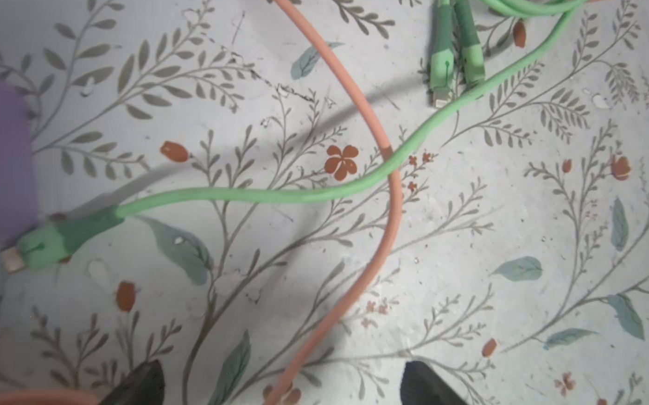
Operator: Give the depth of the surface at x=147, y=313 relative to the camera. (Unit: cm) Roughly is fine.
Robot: 10 cm
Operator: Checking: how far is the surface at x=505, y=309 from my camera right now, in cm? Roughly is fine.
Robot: 14 cm
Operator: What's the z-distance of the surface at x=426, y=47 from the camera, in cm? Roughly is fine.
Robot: 13 cm
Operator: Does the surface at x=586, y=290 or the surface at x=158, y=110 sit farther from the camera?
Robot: The surface at x=586, y=290
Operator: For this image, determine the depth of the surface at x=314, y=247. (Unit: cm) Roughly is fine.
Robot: 11 cm
